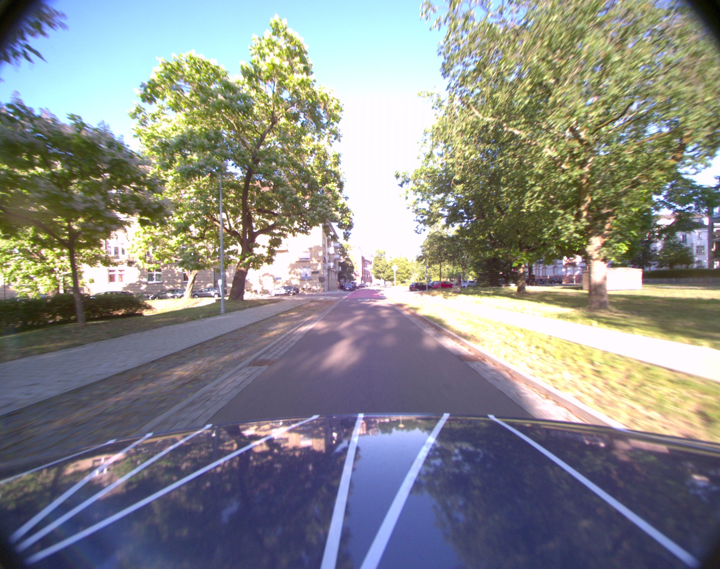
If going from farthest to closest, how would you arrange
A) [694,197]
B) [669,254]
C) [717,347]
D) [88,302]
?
[669,254] > [694,197] > [88,302] > [717,347]

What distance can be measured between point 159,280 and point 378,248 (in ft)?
139

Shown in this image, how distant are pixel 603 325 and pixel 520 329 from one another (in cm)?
223

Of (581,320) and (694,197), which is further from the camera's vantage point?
(694,197)

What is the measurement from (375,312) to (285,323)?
4.93m

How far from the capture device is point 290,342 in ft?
25.0

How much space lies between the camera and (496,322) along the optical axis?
8.49 meters

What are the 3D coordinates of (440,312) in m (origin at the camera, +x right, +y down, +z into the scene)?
(3.77, 1.19, 12.09)

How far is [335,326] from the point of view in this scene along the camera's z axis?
997 cm

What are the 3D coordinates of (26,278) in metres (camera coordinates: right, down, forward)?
(-26.00, -0.65, 19.64)

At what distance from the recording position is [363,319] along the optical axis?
37.1ft

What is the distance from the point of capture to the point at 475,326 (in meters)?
8.32

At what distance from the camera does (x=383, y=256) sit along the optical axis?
60.2 metres

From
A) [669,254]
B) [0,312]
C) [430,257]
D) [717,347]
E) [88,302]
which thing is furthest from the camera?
[669,254]

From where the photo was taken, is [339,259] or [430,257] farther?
[339,259]

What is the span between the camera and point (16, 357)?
5486 mm

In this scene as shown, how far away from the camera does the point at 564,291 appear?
65.9 ft

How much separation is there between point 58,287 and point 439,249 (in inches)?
1305

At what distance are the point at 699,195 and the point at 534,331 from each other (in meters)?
40.9

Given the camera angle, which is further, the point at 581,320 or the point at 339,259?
the point at 339,259

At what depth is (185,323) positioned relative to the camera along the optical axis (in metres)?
10.2

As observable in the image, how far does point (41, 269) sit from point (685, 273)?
2869 inches

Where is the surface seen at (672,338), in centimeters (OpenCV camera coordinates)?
(683, 112, 555)
